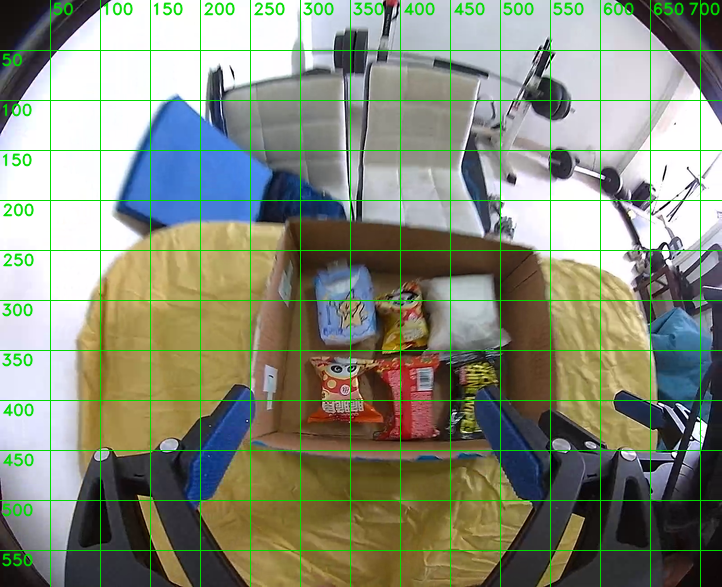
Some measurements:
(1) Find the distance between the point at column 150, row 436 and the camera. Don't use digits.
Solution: twenty-seven centimetres
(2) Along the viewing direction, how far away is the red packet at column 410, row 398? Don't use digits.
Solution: thirty centimetres
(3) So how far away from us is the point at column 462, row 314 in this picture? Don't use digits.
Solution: thirty-two centimetres
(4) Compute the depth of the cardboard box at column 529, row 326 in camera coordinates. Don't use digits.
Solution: thirty-two centimetres
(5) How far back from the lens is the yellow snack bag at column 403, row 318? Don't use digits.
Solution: thirty-three centimetres
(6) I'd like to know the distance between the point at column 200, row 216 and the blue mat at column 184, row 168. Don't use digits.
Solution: twelve centimetres
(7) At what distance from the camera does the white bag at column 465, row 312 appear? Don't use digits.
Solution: thirty-two centimetres
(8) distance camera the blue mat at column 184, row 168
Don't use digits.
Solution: forty-four centimetres
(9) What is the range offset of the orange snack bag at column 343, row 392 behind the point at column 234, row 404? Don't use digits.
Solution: nineteen centimetres
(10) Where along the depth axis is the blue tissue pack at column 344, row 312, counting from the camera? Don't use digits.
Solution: thirty-three centimetres
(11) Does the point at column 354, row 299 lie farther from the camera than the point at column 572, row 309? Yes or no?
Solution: no
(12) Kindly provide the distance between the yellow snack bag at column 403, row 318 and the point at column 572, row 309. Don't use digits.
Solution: thirty-four centimetres
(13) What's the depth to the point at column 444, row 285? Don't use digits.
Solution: thirty-four centimetres
